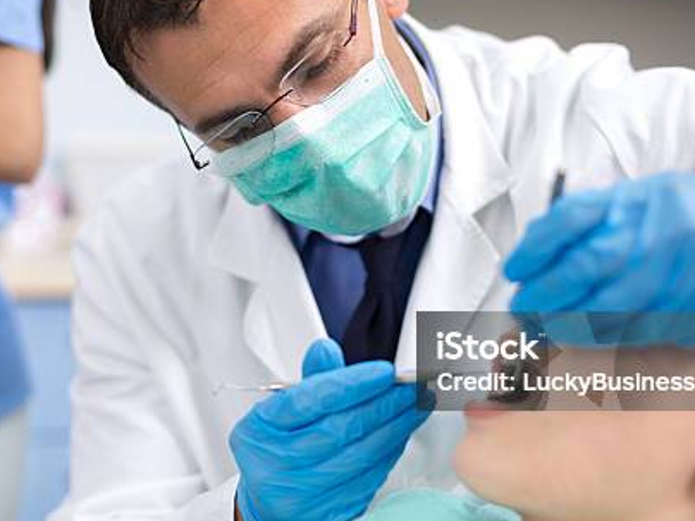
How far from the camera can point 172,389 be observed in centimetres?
140

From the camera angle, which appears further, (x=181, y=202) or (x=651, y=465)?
(x=181, y=202)

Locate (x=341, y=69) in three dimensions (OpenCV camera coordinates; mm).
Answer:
(-6, -193, 1181)

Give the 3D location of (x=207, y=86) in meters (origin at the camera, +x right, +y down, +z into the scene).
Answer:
(-0.14, -0.17, 1.15)

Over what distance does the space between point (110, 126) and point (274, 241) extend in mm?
1783

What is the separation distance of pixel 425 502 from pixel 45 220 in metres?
1.96

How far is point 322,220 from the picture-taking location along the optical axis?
4.02 feet

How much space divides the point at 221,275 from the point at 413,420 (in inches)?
16.1

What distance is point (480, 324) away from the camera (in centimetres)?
118

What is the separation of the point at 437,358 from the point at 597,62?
20.2 inches

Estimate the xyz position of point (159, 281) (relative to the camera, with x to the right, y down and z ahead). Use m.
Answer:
(-0.23, 0.03, 1.43)

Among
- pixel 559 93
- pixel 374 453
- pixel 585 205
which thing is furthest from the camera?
pixel 559 93

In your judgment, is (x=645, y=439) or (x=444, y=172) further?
(x=444, y=172)

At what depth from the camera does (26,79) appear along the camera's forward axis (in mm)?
1417

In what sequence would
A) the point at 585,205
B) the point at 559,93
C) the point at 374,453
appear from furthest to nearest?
1. the point at 559,93
2. the point at 374,453
3. the point at 585,205

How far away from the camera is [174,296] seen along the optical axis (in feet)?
4.68

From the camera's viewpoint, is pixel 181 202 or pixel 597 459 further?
pixel 181 202

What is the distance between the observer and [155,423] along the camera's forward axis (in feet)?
4.58

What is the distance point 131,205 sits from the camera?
146cm

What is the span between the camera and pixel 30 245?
2.85 m

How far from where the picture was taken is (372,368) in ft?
3.41

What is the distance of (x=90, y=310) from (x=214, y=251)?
0.18 meters

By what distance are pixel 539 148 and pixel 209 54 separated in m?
0.40
